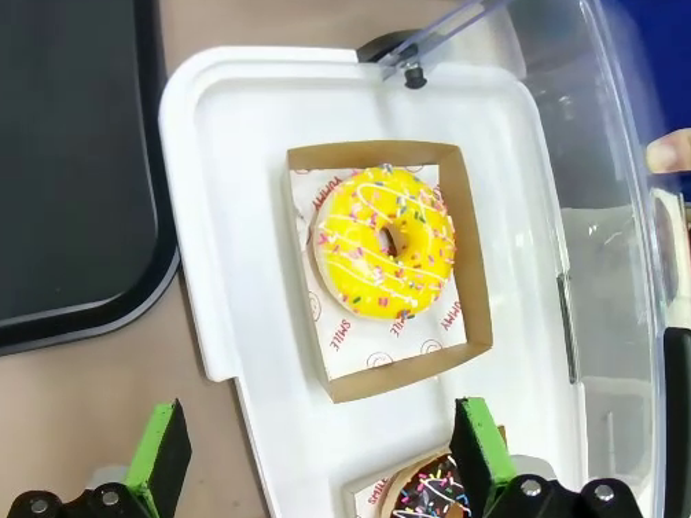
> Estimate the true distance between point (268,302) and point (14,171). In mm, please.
163 millimetres.
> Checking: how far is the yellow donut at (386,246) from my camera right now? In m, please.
0.289 metres.
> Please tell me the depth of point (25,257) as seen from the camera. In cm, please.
22.1 centimetres.
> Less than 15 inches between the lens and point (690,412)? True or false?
True.
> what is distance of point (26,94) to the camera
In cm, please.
22.4 centimetres.
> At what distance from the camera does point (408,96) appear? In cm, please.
34.7 centimetres.
